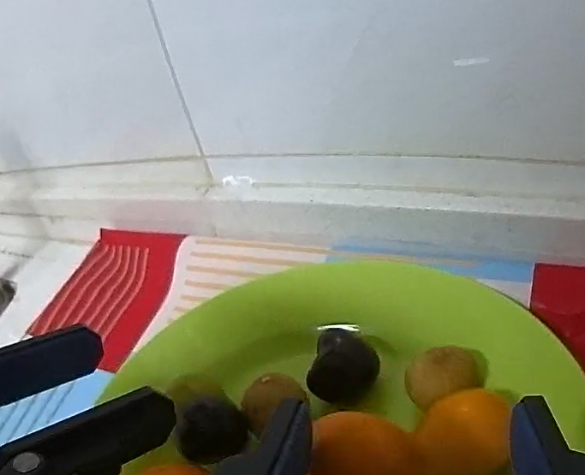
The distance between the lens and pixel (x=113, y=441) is 126 millimetres.
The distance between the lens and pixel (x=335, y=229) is 273 millimetres.
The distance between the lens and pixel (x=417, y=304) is 224 millimetres.
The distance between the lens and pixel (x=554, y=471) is 78 millimetres.
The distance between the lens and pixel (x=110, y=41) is 283 millimetres.
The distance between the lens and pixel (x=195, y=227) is 325 millimetres.
